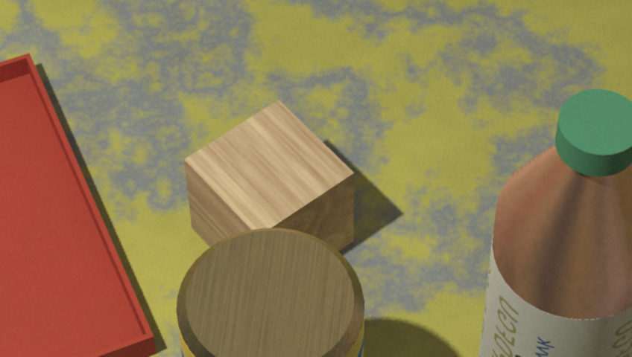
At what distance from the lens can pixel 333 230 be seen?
0.864 meters

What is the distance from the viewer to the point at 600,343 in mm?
734

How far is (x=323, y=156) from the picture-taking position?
0.846 meters

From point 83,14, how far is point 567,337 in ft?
1.169

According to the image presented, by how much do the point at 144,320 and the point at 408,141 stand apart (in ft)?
0.544

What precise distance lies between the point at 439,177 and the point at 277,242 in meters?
0.174

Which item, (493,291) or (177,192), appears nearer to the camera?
(493,291)

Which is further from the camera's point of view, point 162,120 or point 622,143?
point 162,120

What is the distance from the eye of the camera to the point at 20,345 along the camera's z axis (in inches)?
33.43

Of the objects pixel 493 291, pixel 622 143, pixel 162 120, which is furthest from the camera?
pixel 162 120

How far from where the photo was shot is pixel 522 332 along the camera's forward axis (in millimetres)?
740

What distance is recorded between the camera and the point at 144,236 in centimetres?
88.8

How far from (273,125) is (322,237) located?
56 mm

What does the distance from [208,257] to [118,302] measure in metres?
0.127

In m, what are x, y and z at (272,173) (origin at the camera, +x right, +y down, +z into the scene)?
(-0.020, -0.002, 0.841)

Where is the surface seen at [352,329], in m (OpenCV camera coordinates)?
(0.014, 0.059, 0.729)

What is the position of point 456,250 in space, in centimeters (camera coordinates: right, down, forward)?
(6.6, 3.4, 88.1)

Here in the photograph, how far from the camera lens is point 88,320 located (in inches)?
33.73

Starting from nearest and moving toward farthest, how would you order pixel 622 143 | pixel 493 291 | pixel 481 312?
pixel 622 143 < pixel 493 291 < pixel 481 312

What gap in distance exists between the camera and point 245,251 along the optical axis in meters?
0.749

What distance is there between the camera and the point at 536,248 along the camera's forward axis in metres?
0.702

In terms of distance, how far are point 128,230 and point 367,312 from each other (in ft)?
0.399
